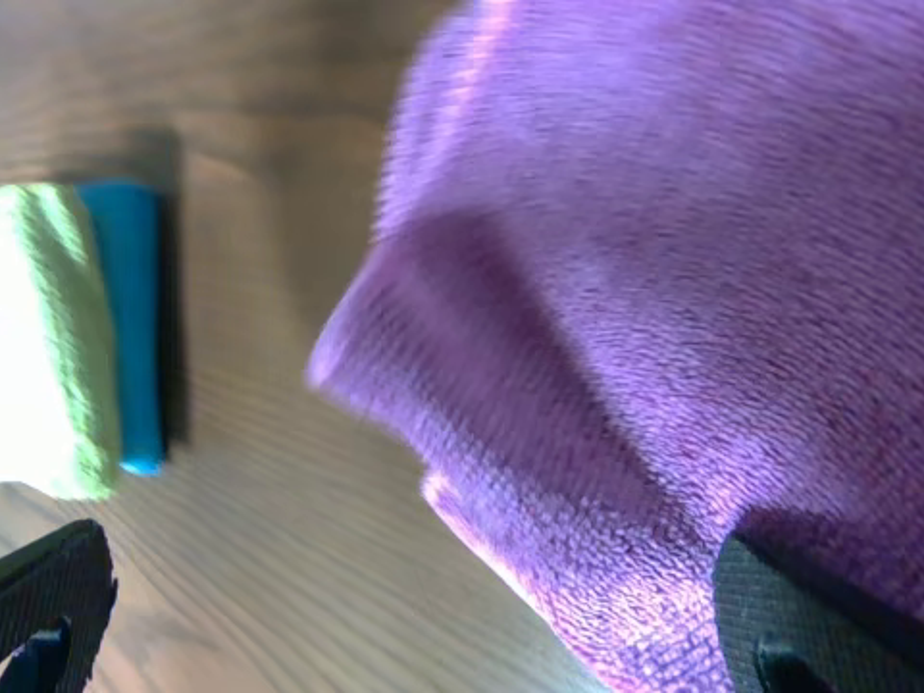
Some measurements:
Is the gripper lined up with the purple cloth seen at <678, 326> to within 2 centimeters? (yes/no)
No.
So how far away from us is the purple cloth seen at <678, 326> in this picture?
10 centimeters, roughly.
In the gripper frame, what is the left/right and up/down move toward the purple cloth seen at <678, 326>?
It's 5 centimeters right and 3 centimeters up in the gripper's frame.
